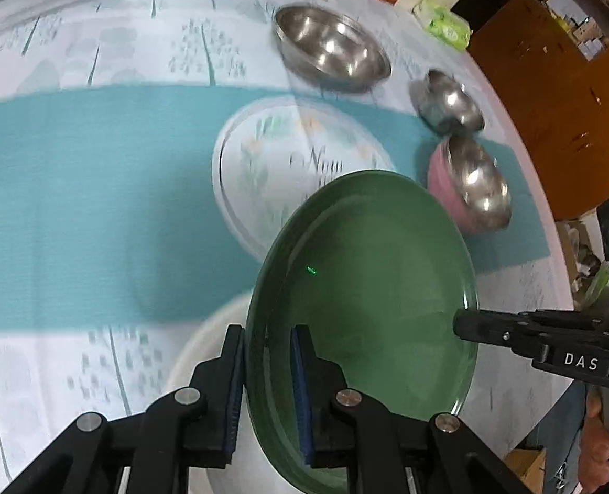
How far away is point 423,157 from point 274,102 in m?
0.202

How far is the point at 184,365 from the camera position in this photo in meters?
0.190

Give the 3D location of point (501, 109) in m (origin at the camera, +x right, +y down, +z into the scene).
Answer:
(0.473, -0.319, 0.605)

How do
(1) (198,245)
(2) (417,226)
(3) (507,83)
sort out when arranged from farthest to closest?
(3) (507,83) > (1) (198,245) > (2) (417,226)

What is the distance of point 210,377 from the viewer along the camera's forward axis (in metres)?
0.088

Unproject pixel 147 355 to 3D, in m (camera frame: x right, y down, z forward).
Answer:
(-0.107, 0.075, 0.194)

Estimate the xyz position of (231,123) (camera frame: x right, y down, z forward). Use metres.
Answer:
(-0.065, -0.116, 0.281)

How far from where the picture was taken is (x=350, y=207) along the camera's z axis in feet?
0.543

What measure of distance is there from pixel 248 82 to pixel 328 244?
238 mm

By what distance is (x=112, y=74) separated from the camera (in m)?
0.245

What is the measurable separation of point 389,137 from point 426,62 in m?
0.285

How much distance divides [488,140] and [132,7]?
23.76 inches

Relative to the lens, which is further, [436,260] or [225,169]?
[225,169]

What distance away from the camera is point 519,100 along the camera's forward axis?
150.7 centimetres

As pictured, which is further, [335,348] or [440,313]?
[440,313]

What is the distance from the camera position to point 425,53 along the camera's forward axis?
52.3 centimetres

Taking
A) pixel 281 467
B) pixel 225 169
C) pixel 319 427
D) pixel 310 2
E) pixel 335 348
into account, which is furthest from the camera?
pixel 310 2

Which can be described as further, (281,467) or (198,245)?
(198,245)

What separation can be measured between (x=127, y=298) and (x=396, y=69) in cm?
48.4

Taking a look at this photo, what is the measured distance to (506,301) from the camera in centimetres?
37.9

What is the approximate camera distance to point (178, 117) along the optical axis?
0.261 m

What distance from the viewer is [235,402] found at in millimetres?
81

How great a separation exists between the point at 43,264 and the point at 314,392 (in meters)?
0.215
